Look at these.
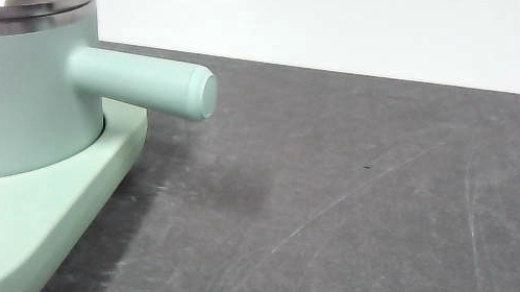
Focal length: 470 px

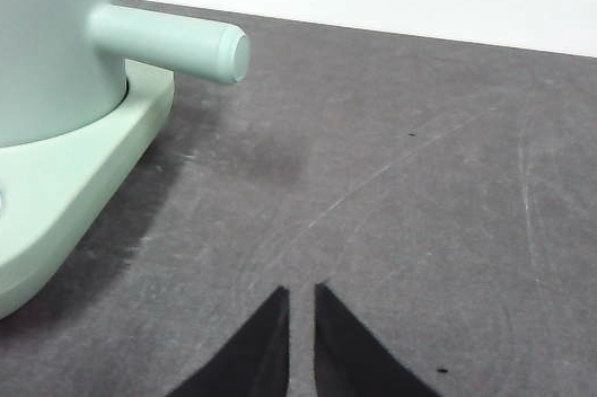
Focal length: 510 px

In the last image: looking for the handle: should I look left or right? left
